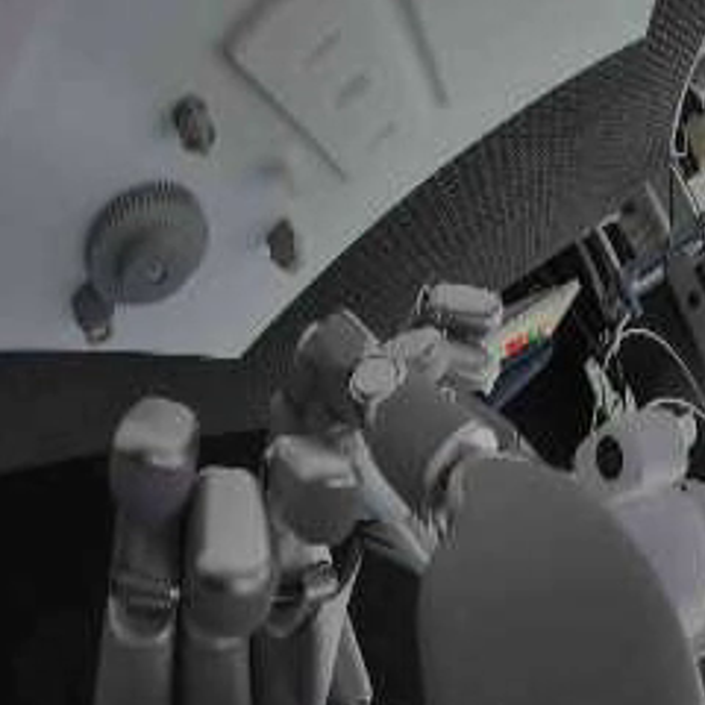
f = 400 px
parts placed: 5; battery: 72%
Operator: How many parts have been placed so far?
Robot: 5 parts
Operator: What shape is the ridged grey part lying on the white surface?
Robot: It is round, like a thick disc with ridges around its edge.
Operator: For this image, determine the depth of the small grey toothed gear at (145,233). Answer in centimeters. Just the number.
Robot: 16.6
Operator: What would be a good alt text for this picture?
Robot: A grey robotic hand beside a white surface with a round ridged part and several small pieces on it.
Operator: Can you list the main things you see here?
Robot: I can see robotic fingers, a ridged round grey part, a few small dark pieces, a white surface, a dark mesh-like band, and some white cables.
